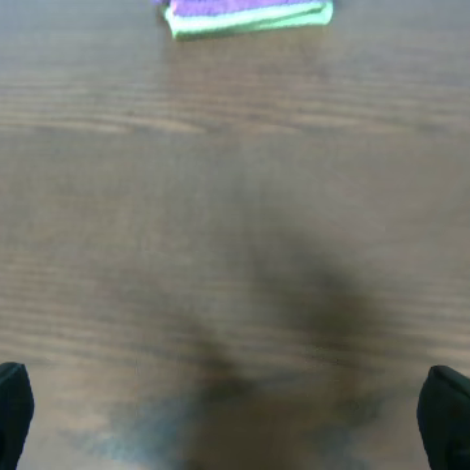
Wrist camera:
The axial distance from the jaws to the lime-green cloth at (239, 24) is 360 millimetres.
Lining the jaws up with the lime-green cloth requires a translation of 16 millimetres right and 76 millimetres up.
